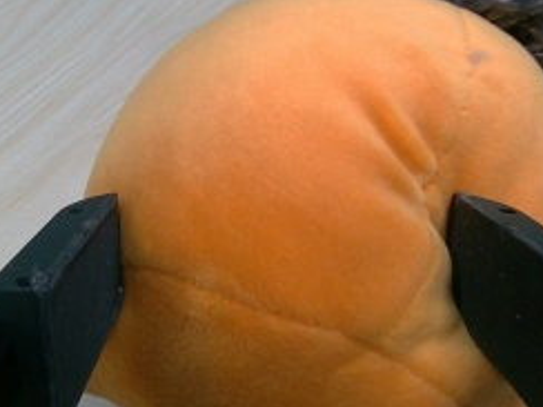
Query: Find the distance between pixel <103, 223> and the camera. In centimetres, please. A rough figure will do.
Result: 9 centimetres
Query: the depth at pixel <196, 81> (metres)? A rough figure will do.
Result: 0.09 metres
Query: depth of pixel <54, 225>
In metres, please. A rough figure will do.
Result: 0.08 metres
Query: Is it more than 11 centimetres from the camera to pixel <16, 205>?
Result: yes
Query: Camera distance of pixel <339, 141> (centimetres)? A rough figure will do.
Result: 9 centimetres
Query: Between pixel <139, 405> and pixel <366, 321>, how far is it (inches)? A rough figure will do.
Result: 2 inches
